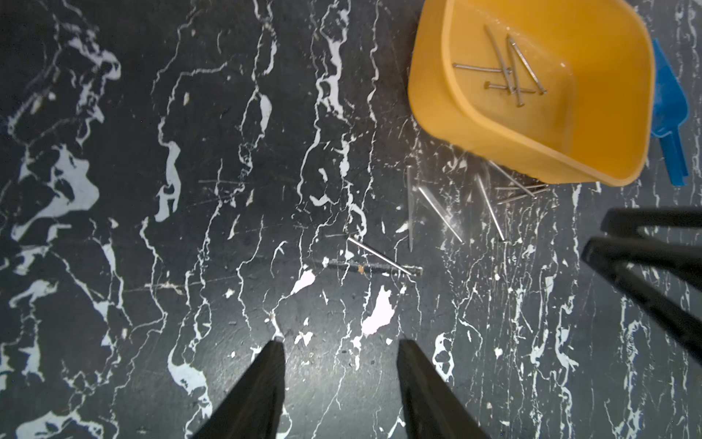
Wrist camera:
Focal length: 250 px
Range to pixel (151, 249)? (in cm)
16.6 cm.
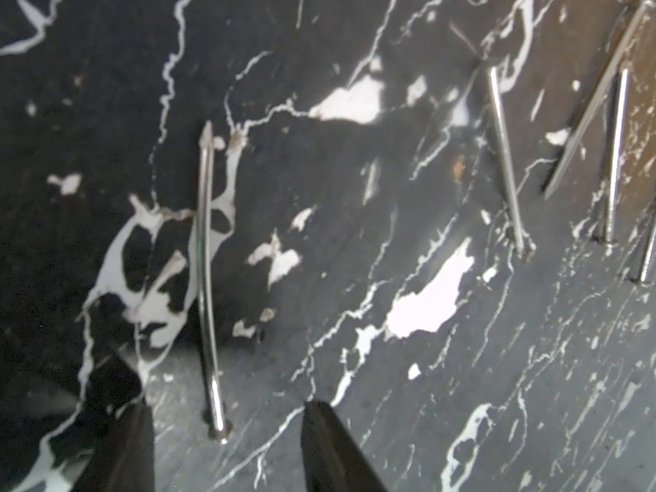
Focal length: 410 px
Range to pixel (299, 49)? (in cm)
8.8 cm.
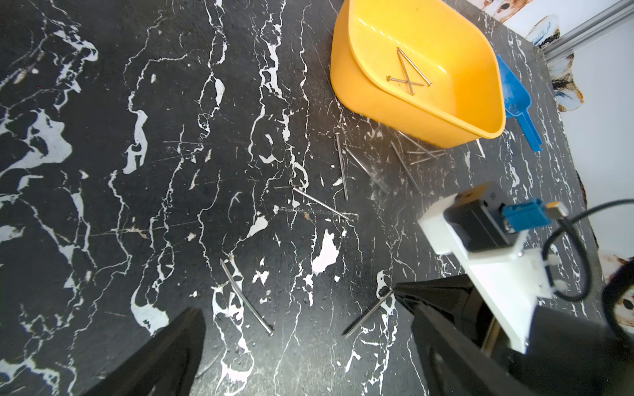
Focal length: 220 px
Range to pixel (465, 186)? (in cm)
33.1 cm.
